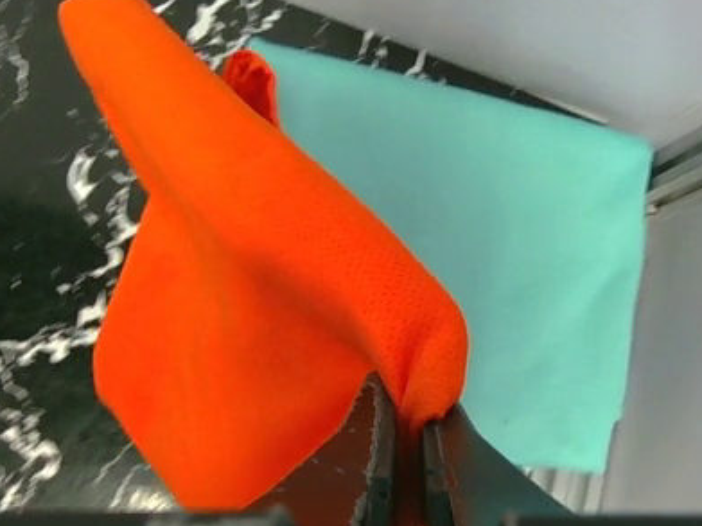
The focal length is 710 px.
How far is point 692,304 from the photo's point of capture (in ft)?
1.288

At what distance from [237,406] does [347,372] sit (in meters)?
0.043

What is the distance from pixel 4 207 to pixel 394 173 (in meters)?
0.200

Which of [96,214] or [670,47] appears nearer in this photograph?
[670,47]

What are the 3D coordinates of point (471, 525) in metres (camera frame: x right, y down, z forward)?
(0.012, 0.027, 0.069)

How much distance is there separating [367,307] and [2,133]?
0.306 meters

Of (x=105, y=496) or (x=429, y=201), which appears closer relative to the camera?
(x=105, y=496)

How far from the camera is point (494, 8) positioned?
36.2cm

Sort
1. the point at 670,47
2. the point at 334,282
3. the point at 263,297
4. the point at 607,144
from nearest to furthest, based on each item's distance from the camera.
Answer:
1. the point at 334,282
2. the point at 263,297
3. the point at 670,47
4. the point at 607,144

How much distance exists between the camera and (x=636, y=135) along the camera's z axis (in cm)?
43.9

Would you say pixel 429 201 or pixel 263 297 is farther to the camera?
pixel 429 201

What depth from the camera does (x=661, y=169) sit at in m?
0.444

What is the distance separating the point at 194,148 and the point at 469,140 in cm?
25.5

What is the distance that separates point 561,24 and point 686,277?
169 mm

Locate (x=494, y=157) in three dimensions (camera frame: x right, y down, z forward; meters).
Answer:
(0.083, -0.061, 0.401)

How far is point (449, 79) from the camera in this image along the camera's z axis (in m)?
0.423

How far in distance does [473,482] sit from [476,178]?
32.6cm

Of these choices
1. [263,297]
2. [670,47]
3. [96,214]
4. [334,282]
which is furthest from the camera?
[96,214]

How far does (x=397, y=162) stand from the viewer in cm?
39.3

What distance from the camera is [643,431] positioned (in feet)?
1.303

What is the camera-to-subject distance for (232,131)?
0.570 feet

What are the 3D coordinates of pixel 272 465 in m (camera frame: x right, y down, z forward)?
(-0.020, 0.051, 0.177)

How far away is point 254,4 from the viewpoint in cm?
41.1
